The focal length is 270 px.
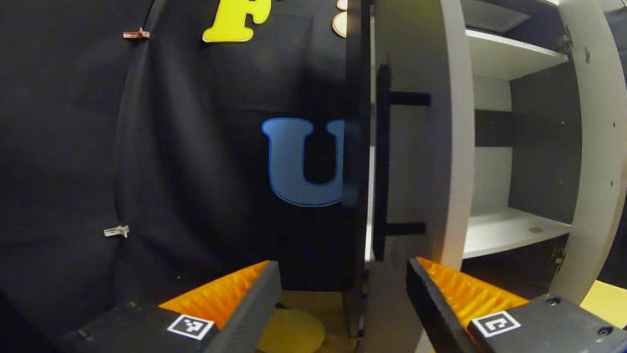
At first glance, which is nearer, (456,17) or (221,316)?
(221,316)

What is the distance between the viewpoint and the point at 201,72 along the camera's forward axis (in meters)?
0.766

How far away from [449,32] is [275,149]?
749mm

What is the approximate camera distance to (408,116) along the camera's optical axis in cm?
20.9

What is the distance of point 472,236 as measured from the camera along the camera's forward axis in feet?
1.597

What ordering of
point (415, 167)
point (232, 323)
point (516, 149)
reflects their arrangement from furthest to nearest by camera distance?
point (516, 149)
point (415, 167)
point (232, 323)

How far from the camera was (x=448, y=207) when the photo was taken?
13.5cm

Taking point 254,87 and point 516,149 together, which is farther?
point 254,87

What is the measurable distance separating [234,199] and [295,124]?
0.341 meters

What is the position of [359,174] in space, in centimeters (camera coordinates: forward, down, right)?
(38.8, -0.3, 6.8)

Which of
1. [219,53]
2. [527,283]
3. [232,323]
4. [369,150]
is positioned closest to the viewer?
[232,323]

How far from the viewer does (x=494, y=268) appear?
598mm

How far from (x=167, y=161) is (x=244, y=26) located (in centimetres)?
57.8

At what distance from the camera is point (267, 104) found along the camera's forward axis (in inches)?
32.22

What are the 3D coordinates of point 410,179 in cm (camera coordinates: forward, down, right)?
(20.4, 0.4, 7.7)

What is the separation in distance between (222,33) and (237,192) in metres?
0.609

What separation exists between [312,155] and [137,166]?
575 millimetres

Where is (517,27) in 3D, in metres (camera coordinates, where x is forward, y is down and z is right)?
(0.490, -0.473, 0.595)

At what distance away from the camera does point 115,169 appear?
0.656 m

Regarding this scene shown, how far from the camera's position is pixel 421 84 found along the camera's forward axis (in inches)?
6.77

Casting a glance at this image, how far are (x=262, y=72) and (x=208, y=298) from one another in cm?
83.5

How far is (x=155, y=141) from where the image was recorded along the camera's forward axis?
2.461ft
